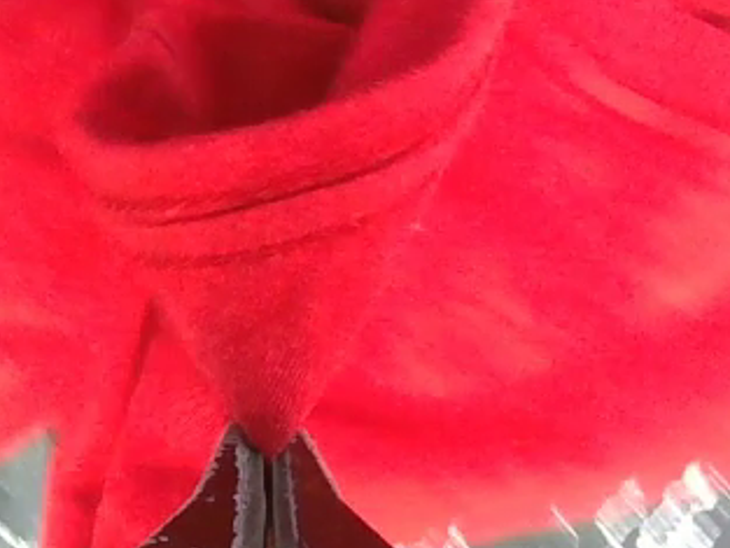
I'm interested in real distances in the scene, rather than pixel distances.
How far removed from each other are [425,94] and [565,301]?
0.080 meters

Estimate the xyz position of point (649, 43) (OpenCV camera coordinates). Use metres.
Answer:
(0.061, -0.049, 0.205)

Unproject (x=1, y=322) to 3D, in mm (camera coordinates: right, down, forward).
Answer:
(-79, 11, 192)

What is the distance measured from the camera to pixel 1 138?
0.575ft

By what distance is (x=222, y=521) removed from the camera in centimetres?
9.9

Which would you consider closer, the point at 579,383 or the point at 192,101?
the point at 192,101

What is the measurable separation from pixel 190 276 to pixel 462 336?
79 mm

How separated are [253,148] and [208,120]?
0.026 meters

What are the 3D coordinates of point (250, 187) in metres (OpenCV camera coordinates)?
(-0.020, -0.015, 0.162)

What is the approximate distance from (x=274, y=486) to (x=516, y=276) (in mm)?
120

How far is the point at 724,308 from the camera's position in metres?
0.233

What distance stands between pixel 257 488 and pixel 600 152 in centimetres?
13.3

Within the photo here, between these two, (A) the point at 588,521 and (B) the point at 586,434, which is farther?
(A) the point at 588,521

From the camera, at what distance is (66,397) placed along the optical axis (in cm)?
20.6

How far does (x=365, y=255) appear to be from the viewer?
17.6cm

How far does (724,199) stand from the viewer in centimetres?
22.2

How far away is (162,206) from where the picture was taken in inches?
6.45

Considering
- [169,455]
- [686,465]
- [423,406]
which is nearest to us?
[169,455]

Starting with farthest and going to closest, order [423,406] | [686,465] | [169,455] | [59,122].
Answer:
[686,465] → [423,406] → [169,455] → [59,122]

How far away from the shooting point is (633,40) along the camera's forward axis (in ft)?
0.671

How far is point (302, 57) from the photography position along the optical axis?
0.184 metres

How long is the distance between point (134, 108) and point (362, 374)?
85 millimetres

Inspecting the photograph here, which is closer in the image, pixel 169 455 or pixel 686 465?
pixel 169 455
